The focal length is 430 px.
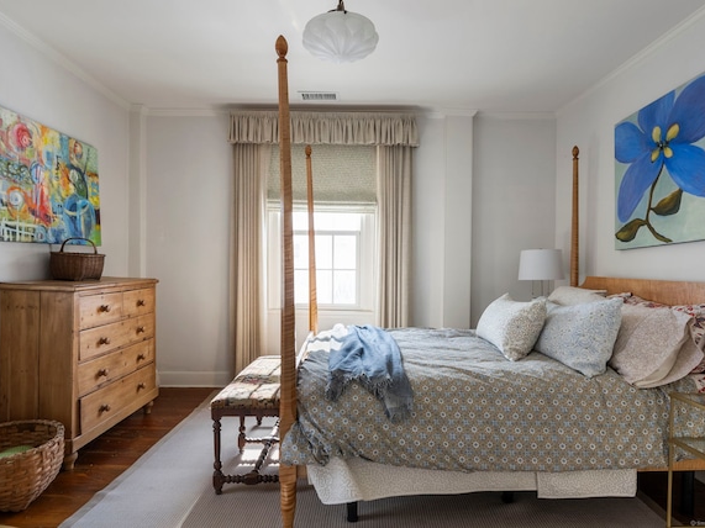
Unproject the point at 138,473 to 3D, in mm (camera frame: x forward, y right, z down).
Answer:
(2498, -1221, 1198)

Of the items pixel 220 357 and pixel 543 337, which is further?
pixel 220 357

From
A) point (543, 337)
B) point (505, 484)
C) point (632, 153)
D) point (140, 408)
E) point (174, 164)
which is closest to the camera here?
point (505, 484)

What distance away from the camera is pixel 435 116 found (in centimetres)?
406

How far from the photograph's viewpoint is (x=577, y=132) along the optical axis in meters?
3.74

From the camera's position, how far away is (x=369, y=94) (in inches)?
146

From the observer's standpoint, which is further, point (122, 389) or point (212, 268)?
point (212, 268)

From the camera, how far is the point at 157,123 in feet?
13.5

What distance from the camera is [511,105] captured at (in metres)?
3.91

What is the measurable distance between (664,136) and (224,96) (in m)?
3.34

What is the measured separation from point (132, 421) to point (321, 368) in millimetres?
2004

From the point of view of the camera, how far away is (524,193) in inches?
162

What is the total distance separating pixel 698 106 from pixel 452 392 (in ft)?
6.98

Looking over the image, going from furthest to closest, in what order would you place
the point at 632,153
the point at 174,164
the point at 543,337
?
the point at 174,164 → the point at 632,153 → the point at 543,337

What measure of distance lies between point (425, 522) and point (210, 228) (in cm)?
312

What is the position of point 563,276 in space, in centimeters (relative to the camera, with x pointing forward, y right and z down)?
(339, 167, 10)

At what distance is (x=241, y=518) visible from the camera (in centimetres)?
206

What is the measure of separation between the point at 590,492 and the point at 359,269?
269cm

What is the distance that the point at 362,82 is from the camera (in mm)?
3456

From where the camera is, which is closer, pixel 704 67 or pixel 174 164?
pixel 704 67

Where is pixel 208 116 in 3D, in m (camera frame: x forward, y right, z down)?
(4.12, -1.37, -1.40)

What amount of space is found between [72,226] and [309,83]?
6.91ft

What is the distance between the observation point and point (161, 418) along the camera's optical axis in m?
3.33
